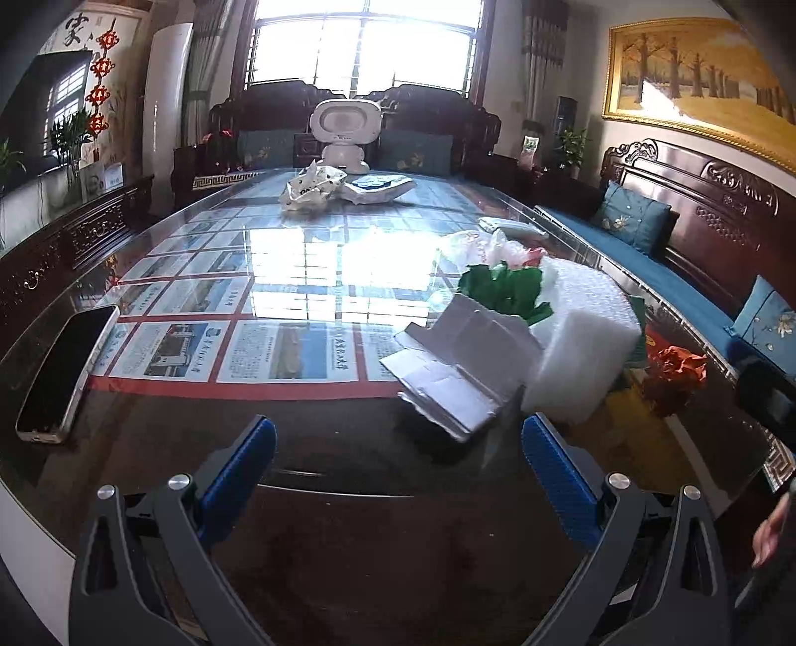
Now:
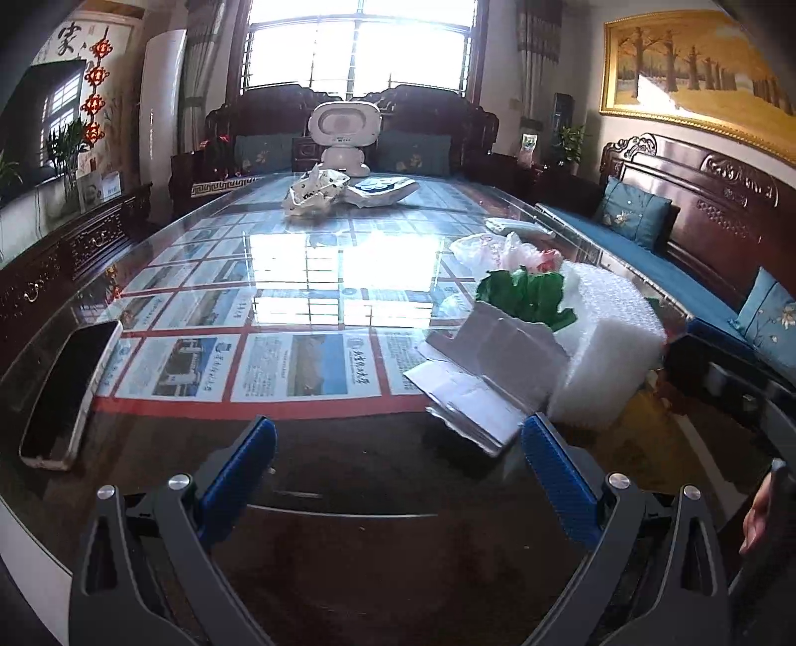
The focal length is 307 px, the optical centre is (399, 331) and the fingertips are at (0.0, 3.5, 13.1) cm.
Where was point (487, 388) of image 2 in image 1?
[460, 377]
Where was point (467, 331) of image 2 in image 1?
[443, 322]
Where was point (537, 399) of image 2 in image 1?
[511, 390]
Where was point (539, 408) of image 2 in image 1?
[513, 400]
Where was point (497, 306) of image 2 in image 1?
[475, 299]
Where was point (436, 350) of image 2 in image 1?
[414, 340]
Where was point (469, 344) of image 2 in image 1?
[445, 334]
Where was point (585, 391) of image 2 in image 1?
[558, 384]
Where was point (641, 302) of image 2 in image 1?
[618, 297]
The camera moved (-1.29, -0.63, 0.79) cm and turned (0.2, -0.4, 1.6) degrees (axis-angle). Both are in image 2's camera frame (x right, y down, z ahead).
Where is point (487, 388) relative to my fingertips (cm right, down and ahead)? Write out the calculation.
In image 1: (460, 377)
Lens distortion: too large to triangulate
Estimated depth ≈ 17.4 cm
Right of the camera ≈ 5.2 cm
Down from the camera ≈ 3.3 cm
Offset = (right, down, depth) - fingertips = (5.2, 3.3, 17.4) - (0.0, 3.5, 13.1) = (5.2, -0.2, 4.3) cm
Between the fingers? no
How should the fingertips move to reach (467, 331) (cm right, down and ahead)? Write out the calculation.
In image 1: (443, 322)
Lens distortion: small
Without the rotation = (443, 322) rotated by (-0.2, 0.4, -1.6) degrees = (445, 322)
Parallax in x = 445 - 467 = -22 px
Pixels from centre = 445 - 399 = 46 px
Depth = (focal length * move right - pixels from centre * move ahead) / parallax = (307 * (-1.29) - 46 * 0.79) / (-22) = (-396.03 - 36.34) / (-22) = -432.37 / (-22) = 19.7 cm
Right of the camera = (x - centre x) * depth / focal length = (467 - 399) * 19.7 / 307 = 4.4 cm
Down from the camera = (y - centre y) * depth / focal length = (331 - 331) * 19.7 / 307 = 0.0 cm
Offset = (right, down, depth) - fingertips = (4.4, 0.0, 19.7) - (0.0, 3.5, 13.1) = (4.4, -3.5, 6.6) cm
Between the fingers? no
